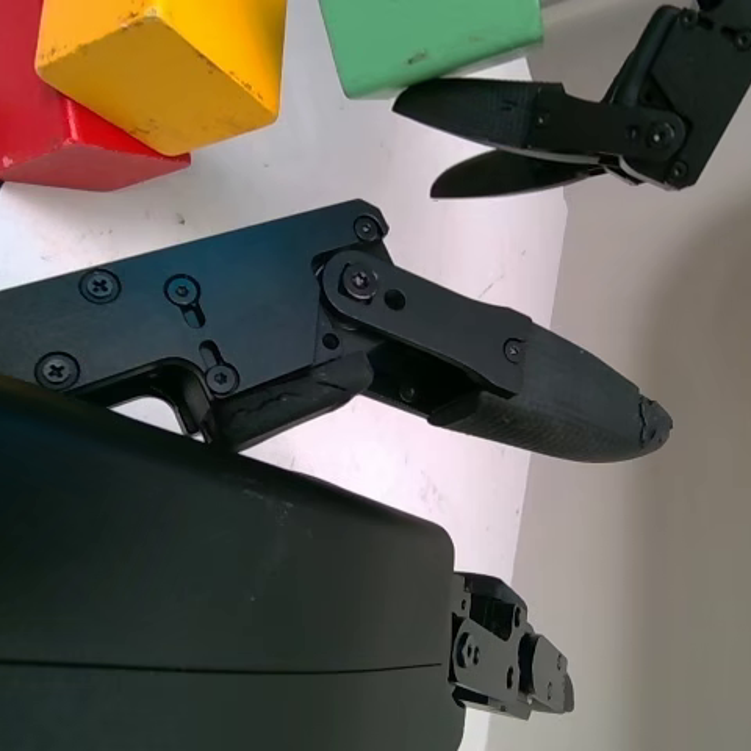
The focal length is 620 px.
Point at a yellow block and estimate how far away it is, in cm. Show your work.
Position in the image: (180, 74)
Opposite edges: (41, 77), (280, 77)
Span in pixels = 280 - 41 = 239 px
Real span: about 6.4 cm
Depth = focal length * real span / span in pixels = 620 * 6.4 / 239 = 16.6 cm
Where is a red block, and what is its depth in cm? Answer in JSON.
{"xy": [41, 140], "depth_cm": 17.9}
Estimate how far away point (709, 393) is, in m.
1.035
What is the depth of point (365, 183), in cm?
42.3
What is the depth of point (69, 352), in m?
0.072
